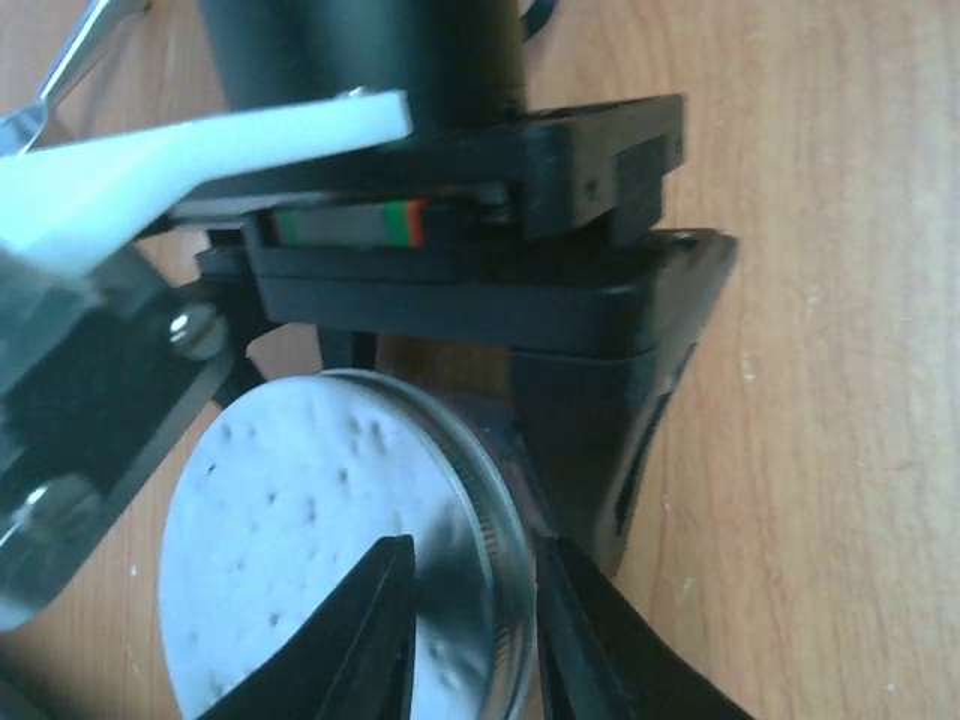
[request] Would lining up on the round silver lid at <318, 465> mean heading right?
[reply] no
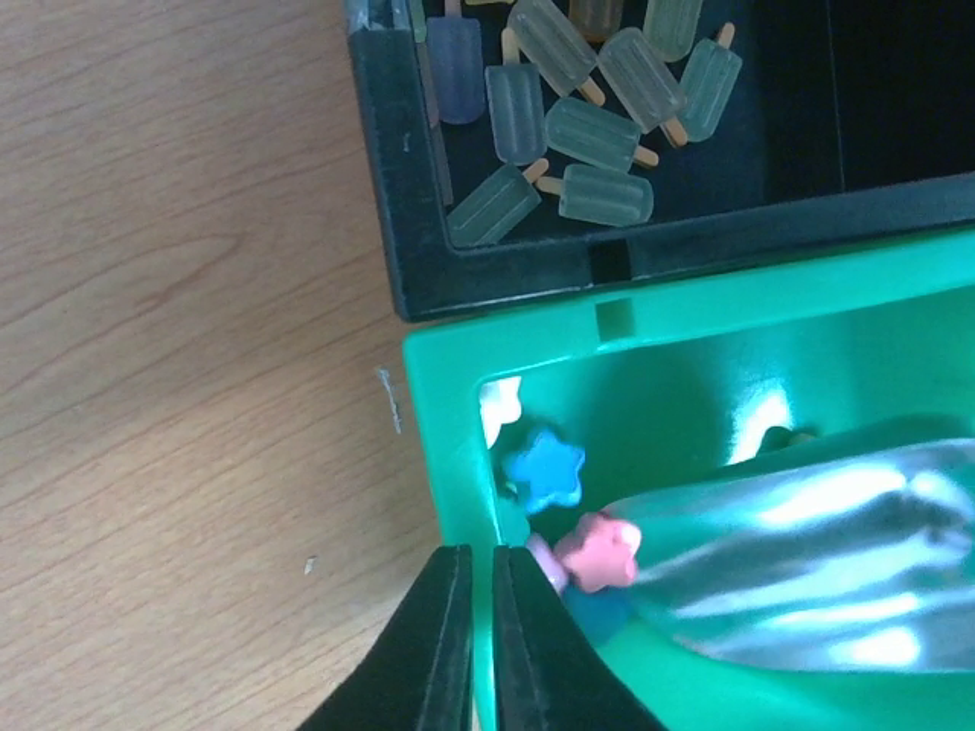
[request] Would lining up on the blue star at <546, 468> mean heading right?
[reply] yes
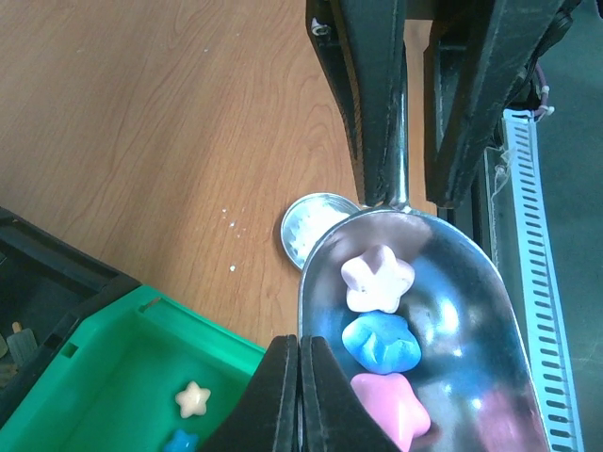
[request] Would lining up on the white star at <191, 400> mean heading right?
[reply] no
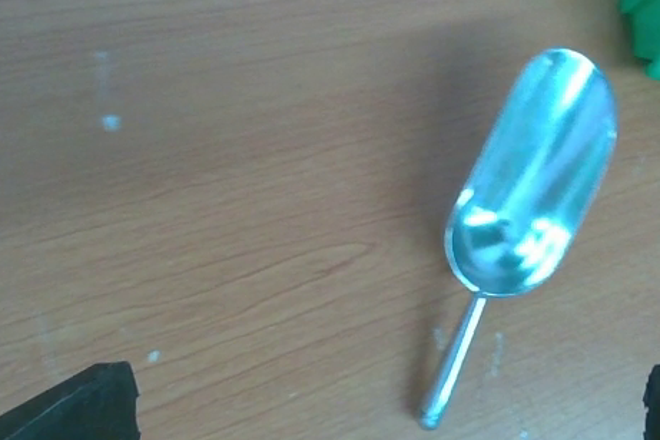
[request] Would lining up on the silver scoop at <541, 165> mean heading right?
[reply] yes
